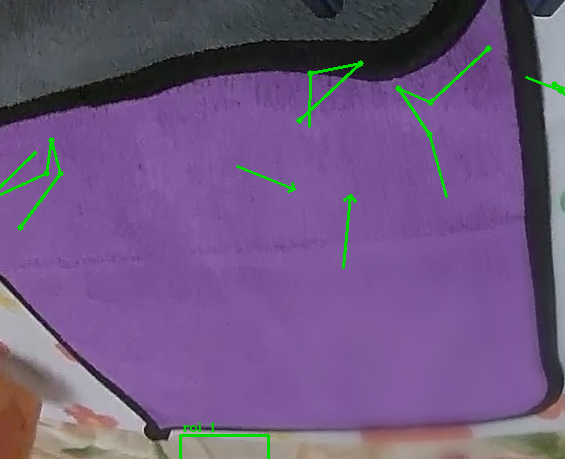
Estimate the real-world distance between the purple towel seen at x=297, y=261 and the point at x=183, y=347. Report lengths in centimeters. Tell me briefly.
Roughly 11.7 centimeters.
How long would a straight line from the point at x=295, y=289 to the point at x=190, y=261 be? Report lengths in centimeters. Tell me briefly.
Straight line: 4.9 centimeters.
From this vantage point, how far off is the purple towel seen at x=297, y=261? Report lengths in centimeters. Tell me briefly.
Somewhere near 27.5 centimeters.
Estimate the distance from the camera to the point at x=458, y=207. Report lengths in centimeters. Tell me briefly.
23.1 centimeters from the camera.
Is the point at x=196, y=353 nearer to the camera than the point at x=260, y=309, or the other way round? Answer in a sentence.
It looks like the point at x=260, y=309 is nearer.
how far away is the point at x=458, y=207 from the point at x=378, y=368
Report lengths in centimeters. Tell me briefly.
Around 13.4 centimeters.
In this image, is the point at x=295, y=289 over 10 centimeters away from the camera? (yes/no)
Yes.
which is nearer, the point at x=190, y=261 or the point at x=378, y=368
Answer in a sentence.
That would be the point at x=190, y=261.
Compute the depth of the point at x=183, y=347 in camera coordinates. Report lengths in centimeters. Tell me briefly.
Maybe 35.8 centimeters.
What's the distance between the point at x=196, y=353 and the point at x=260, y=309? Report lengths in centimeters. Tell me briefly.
Straight line: 7.1 centimeters.
